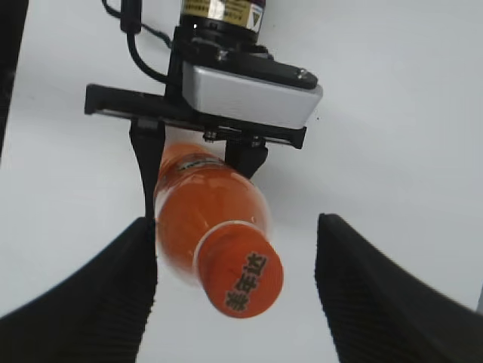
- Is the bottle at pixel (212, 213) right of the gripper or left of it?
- Hmm, left.
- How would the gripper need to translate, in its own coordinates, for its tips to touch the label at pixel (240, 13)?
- Go 0.4 cm to the right, 6.5 cm up and 15.2 cm forward.
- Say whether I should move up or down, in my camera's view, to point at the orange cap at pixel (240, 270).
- Shift down.
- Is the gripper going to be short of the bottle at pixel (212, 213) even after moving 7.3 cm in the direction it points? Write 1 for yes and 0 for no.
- 0
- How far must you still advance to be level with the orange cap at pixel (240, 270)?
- Close to 0.6 cm.
